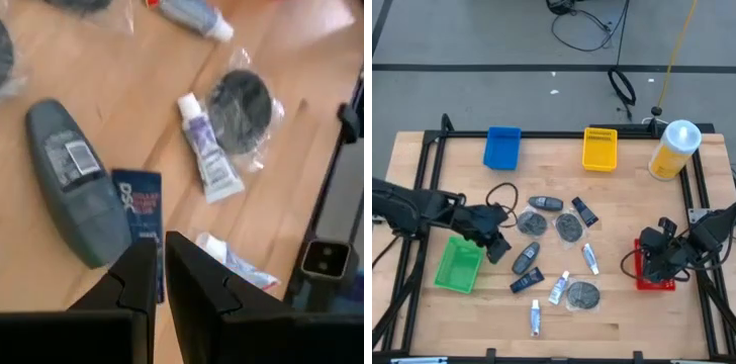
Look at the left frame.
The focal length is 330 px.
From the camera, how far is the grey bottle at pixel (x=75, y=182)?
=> Approximately 194 mm.
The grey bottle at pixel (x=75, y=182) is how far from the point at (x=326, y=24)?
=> Roughly 446 mm.
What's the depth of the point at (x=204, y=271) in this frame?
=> The camera is 77 mm from the point at (x=204, y=271).
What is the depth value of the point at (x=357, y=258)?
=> I'd estimate 384 mm.
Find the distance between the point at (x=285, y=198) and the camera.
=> The depth is 398 mm.
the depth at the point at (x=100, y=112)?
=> The point at (x=100, y=112) sits about 247 mm away.
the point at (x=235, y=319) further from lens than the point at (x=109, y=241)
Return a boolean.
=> false
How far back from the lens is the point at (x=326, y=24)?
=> The point at (x=326, y=24) sits about 485 mm away.
